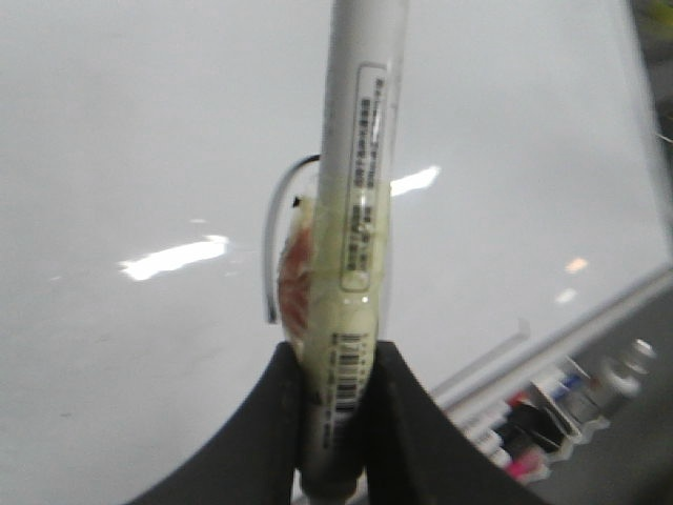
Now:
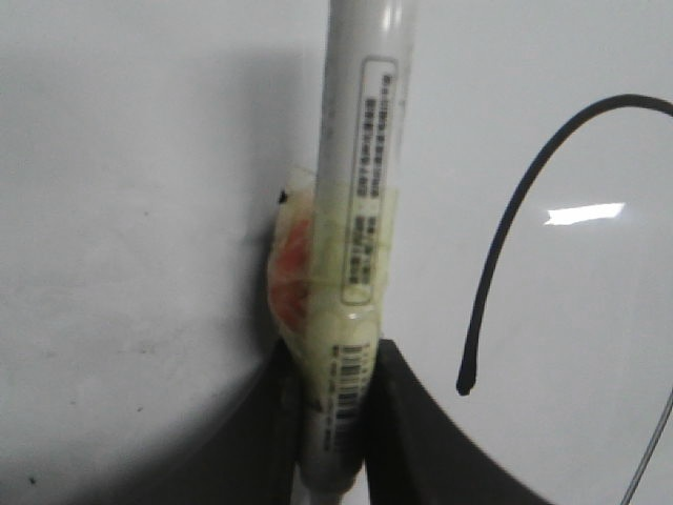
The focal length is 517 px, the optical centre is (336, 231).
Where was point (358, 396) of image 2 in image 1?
moved
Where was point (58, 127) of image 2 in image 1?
[32, 259]
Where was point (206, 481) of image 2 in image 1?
on the gripper
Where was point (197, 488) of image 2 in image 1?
on the gripper
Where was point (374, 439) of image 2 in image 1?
on the gripper
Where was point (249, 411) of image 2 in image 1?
on the gripper
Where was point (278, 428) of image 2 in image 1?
on the gripper
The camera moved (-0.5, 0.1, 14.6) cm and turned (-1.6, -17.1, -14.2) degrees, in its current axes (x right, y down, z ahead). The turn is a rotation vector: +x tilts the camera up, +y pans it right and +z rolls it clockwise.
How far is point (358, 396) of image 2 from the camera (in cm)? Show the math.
In image 1: it moved, so can't triangulate
Depth by eye: about 9.3 cm
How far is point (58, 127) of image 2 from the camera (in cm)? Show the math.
In image 1: (32, 259)
Lens distortion: small
Without the rotation = (32, 259) rotated by (1.6, 17.1, 14.2) degrees = (216, 193)
Parallax in x = 216 - 58 = 158 px
Pixels from centre = 216 - 336 = -120 px
Depth = (focal length * move right - pixels from centre * move ahead) / parallax = (517 * (-0.5) - (-120) * 14.6) / 158 = (-258.5 - (-1752)) / 158 = 1493.5 / 158 = 9.5 cm
